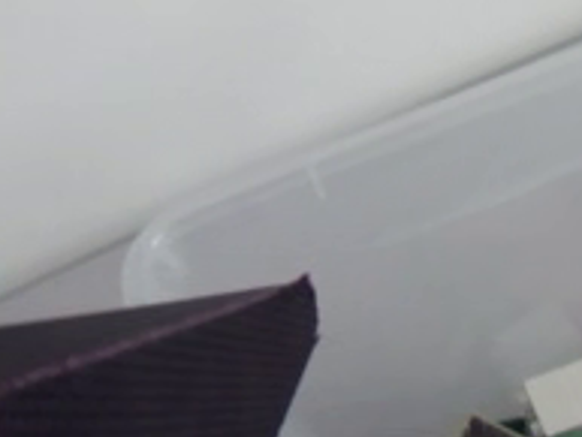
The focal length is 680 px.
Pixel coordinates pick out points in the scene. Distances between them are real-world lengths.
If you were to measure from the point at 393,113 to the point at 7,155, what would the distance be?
301mm

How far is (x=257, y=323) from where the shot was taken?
3.67 inches

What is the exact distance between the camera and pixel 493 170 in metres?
0.232

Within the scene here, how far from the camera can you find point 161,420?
0.072 metres

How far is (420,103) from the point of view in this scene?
0.535 meters

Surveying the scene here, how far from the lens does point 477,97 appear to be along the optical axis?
220 millimetres

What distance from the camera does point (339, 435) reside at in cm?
29.4

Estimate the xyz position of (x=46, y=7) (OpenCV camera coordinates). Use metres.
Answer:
(-0.166, -0.126, 0.413)

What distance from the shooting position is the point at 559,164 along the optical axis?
23.7 cm

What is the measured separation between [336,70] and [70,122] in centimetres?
19.9

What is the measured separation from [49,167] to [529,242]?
0.356 metres

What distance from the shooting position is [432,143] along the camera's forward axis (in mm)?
221

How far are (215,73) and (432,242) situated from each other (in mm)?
275

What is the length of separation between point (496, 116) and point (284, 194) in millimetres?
75

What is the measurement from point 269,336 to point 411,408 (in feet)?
0.715

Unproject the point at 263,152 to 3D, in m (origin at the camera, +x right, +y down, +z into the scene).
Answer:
(-0.021, -0.050, 0.525)

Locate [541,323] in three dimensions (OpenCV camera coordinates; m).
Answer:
(0.108, 0.049, 0.285)

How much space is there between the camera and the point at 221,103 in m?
0.490
